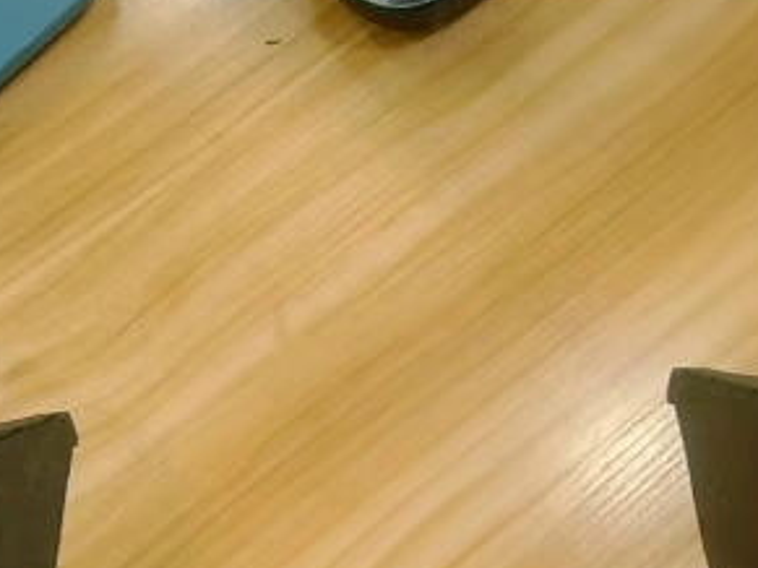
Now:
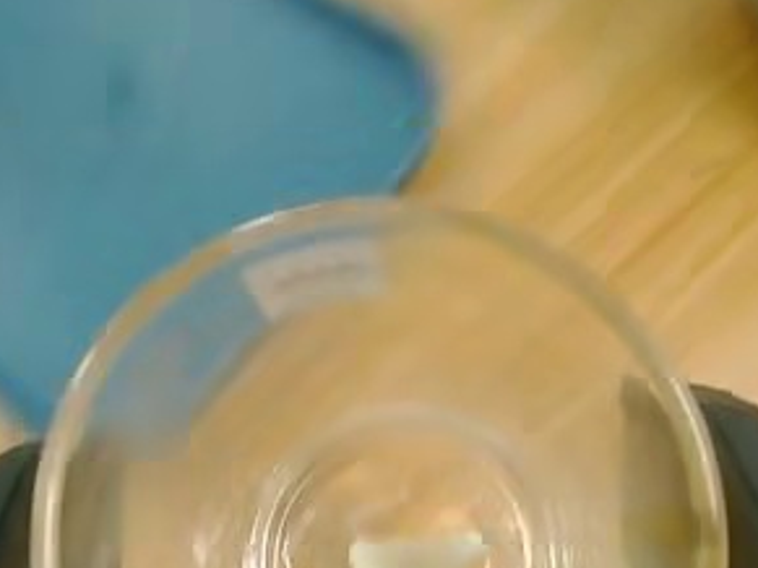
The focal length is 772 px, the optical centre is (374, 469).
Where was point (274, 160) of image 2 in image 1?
out of view
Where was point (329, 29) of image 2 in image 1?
out of view
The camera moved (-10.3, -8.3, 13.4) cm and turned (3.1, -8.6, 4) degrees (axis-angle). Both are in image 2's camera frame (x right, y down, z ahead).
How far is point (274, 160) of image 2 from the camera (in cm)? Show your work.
In image 1: out of view, so can't triangulate
Estimated depth ~ 25.2 cm
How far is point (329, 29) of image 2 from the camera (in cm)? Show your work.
In image 1: out of view, so can't triangulate
Estimated depth ~ 25.8 cm
